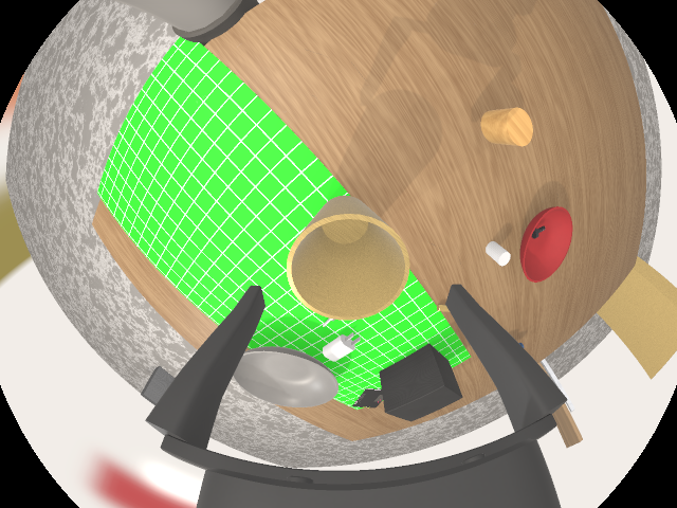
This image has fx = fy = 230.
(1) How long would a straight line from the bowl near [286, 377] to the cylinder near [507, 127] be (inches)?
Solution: Around 17.8 in
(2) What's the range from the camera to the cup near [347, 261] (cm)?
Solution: Around 20.4 cm
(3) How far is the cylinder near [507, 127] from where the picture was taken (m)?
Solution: Around 0.137 m
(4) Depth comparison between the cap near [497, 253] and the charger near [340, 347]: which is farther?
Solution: The charger
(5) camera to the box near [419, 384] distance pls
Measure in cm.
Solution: Around 26.6 cm
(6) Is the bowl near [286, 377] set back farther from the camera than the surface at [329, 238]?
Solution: Yes
